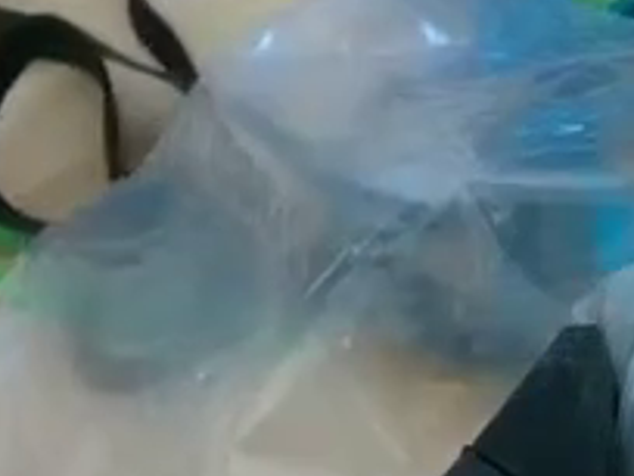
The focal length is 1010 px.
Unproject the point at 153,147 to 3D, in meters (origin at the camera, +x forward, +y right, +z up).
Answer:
(0.251, -0.038, 0.022)

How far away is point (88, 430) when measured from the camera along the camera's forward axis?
0.22 meters

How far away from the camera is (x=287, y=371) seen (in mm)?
222

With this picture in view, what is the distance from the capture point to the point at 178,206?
23.7 cm

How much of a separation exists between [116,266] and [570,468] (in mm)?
173

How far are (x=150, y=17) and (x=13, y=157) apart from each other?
49 mm

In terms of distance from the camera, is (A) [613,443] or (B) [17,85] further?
(B) [17,85]

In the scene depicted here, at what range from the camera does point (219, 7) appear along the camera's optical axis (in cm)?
27.4

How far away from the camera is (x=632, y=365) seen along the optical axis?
87 mm

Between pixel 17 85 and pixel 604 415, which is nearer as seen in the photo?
pixel 604 415

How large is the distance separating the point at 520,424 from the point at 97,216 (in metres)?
0.17

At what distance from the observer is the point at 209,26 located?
0.27 metres

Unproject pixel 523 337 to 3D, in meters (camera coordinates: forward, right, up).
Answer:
(0.211, 0.044, -0.021)

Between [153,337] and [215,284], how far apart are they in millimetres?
17

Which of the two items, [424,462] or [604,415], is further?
[424,462]

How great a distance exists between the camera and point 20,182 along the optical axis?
25.1 centimetres

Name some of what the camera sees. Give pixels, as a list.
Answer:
- clear plastic bag (505, 216)

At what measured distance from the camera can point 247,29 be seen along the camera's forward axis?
27.0 cm
